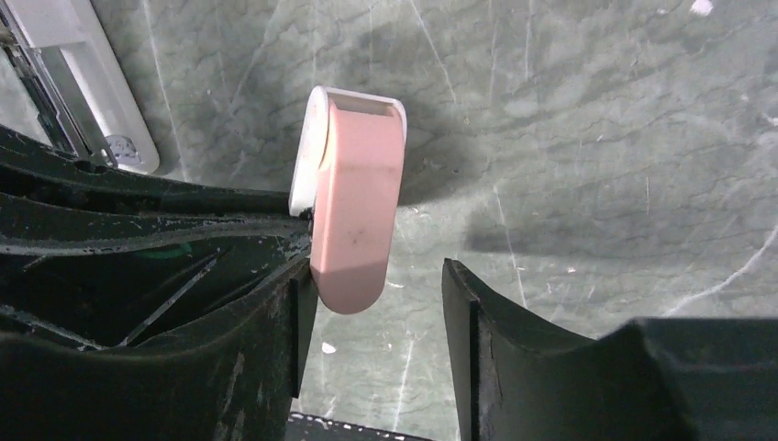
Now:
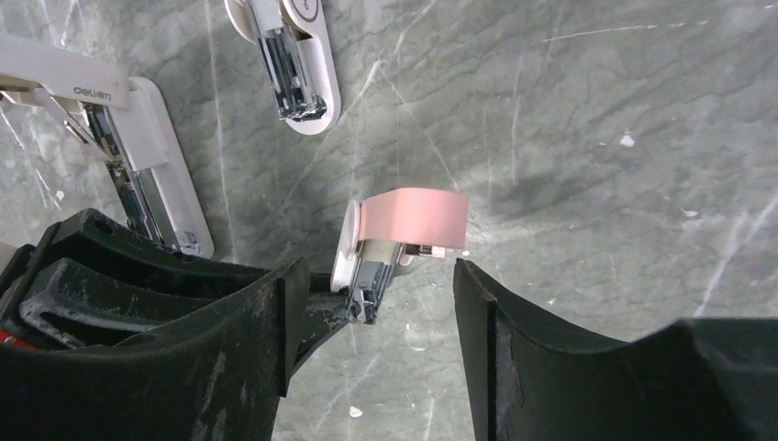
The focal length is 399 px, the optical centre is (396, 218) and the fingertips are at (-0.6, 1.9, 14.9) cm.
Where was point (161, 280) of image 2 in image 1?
[57, 195]
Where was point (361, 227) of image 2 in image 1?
[329, 136]
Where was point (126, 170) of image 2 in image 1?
[22, 47]
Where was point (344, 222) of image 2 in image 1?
[303, 129]
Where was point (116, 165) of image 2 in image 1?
[11, 41]
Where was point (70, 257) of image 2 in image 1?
out of view
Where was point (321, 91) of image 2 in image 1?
out of view
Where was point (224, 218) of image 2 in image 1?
[166, 120]
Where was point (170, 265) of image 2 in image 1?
[67, 177]
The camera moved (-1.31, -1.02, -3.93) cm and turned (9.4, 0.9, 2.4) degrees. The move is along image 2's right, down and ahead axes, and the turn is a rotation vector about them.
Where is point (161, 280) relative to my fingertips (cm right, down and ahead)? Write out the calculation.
Match in image 1: (57, 195)
Lens distortion: small
Corrected for the turn = (57, 195) rotated by (-9.4, -0.9, -2.4) degrees = (44, 275)
Parallax in x = 44 − 161 = -117 px
Pixels from centre = 44 − 396 = -352 px
Depth = (focal length × move right − pixels from centre × move ahead) / parallax = (399 × (-1.31) − (-352) × (-3.93)) / (-117) = (-522.69 − 1383.36) / (-117) = -1906.05 / (-117) = 16.3 cm
Right of the camera = (x − centre x) × depth / focal length = (161 − 396) × 16.3 / 399 = -9.6 cm
Down from the camera = (y − centre y) × depth / focal length = (280 − 218) × 16.3 / 399 = 2.5 cm
From the fingertips = (right, down, depth) − fingertips = (-9.6, 2.5, 16.3) − (-0.6, 1.9, 14.9) = (-9.0, 0.6, 1.4) cm
Would the fingertips close on that exact spot? no
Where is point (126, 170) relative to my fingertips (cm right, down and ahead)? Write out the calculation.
Match in image 1: (22, 47)
Lens distortion: small
Corrected for the turn = (22, 47) rotated by (-9.4, -0.9, -2.4) degrees = (24, 133)
Parallax in x = 24 − 126 = -102 px
Pixels from centre = 24 − 396 = -372 px
Depth = (focal length × move right − pixels from centre × move ahead) / parallax = (399 × (-1.31) − (-372) × (-3.93)) / (-102) = (-522.69 − 1461.96) / (-102) = -1984.65 / (-102) = 19.5 cm
Right of the camera ≈ -13.4 cm
Down from the camera ≈ -2.4 cm
From the fingertips = (right, down, depth) − fingertips = (-13.4, -2.4, 19.5) − (-0.6, 1.9, 14.9) = (-12.8, -4.3, 4.6) cm
Would the fingertips close on that exact spot? no
